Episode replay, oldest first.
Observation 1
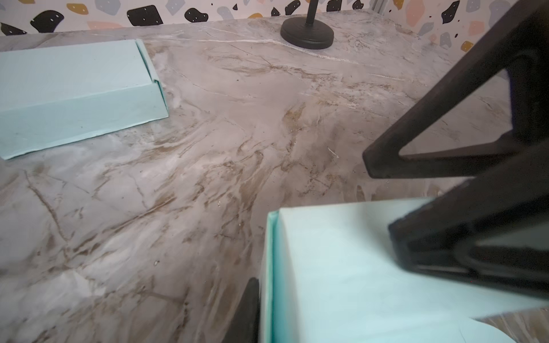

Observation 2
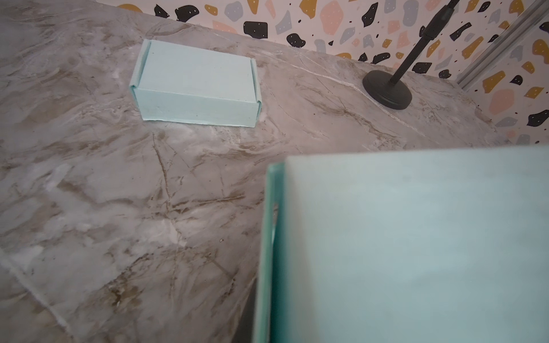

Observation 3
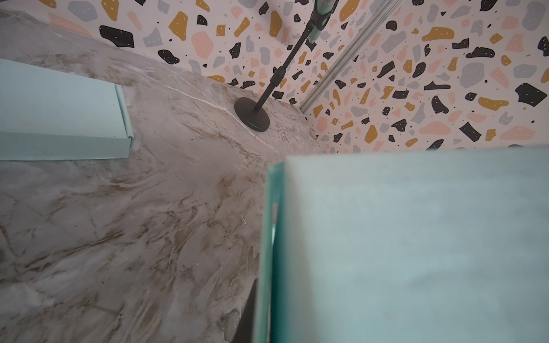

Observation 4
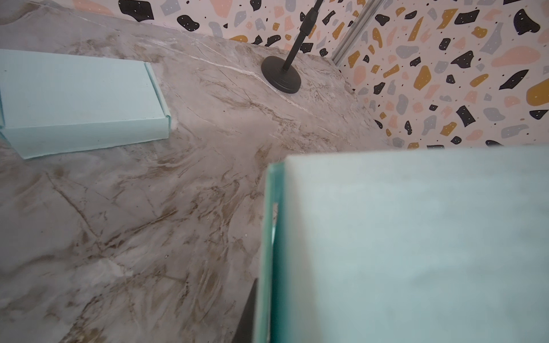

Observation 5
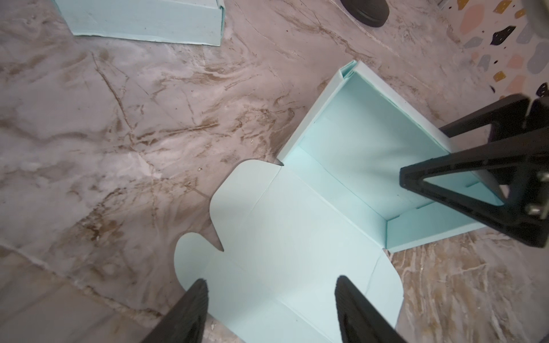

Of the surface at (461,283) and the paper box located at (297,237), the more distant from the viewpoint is the surface at (461,283).
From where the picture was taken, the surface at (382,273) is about 213 mm away.
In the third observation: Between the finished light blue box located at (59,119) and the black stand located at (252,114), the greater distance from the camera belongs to the black stand.
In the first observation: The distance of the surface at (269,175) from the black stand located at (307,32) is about 339 mm.
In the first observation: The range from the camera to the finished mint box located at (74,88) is 186 mm.
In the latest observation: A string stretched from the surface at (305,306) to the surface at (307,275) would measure 24 mm.
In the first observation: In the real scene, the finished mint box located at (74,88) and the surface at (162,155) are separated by 96 mm, point to point.
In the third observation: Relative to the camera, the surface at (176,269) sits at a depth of 256 mm.
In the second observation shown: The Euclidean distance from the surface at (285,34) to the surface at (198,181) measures 422 mm.
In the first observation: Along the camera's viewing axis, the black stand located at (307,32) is 389 mm out.
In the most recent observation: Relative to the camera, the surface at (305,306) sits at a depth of 178 mm.
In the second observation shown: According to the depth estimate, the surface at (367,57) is 530 mm from the camera.
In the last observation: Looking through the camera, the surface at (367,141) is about 184 mm away.
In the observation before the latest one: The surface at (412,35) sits 601 mm from the camera.
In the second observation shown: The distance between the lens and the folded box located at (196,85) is 246 mm.
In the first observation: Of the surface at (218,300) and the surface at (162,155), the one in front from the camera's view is the surface at (218,300).
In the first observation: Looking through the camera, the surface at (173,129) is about 226 mm away.
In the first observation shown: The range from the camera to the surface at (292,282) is 55 mm.
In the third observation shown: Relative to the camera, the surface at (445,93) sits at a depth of 583 mm.
